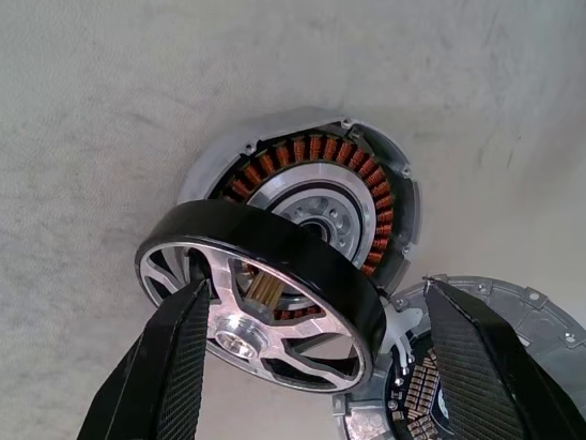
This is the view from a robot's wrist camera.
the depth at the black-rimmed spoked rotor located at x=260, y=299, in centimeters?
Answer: 13.4 centimeters
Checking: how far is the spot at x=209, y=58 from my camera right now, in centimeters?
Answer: 14.9 centimeters
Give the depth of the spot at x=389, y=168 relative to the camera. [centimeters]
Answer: 18.1 centimeters
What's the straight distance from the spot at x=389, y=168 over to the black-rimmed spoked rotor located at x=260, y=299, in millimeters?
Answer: 83 millimeters
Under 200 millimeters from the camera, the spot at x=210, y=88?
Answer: Yes
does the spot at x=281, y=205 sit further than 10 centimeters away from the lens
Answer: Yes
